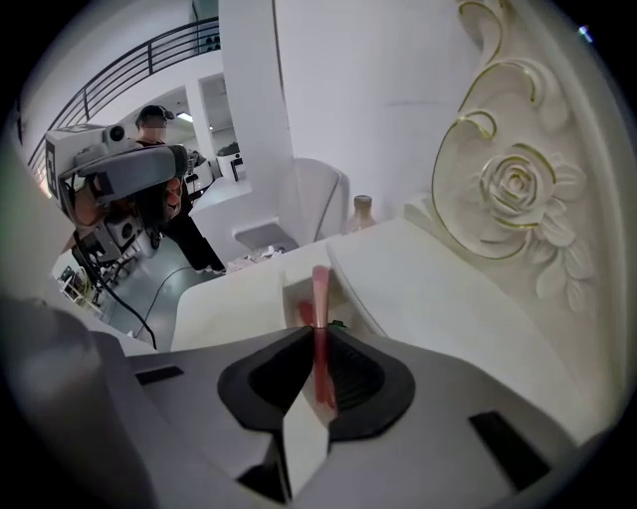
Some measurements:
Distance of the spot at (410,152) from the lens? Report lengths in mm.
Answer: 179 mm
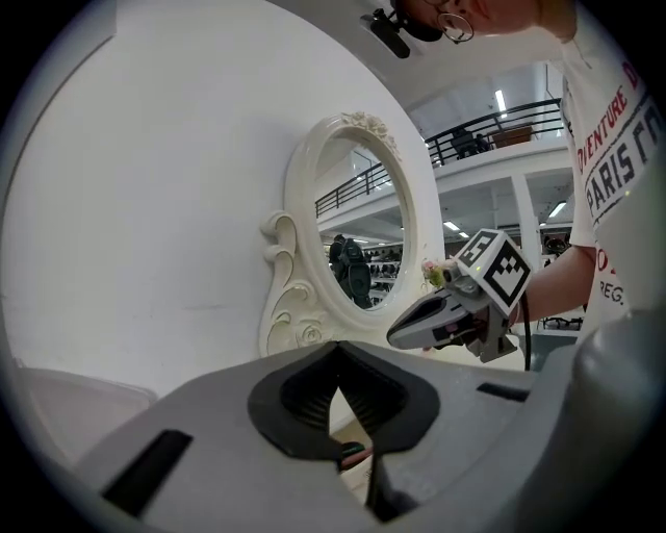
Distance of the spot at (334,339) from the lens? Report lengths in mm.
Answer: 339 mm
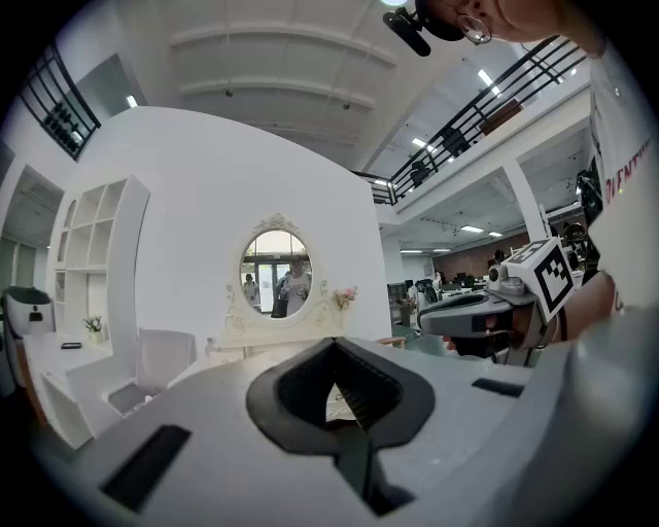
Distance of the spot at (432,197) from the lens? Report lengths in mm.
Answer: 2565 mm
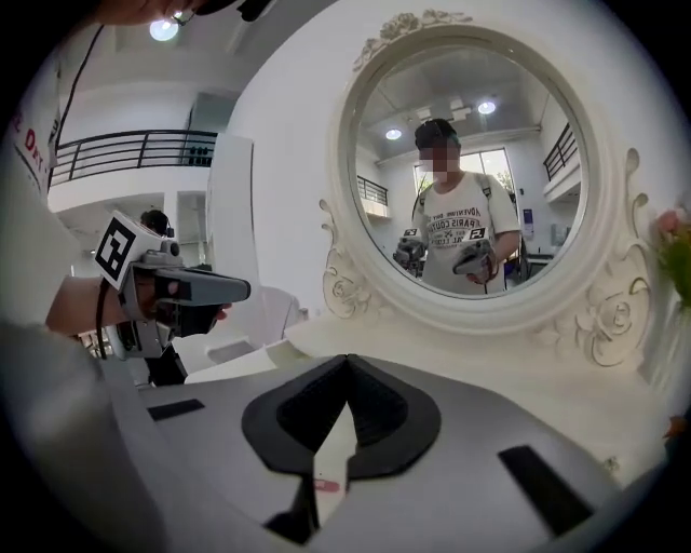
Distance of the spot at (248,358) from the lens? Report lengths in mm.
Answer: 405 mm
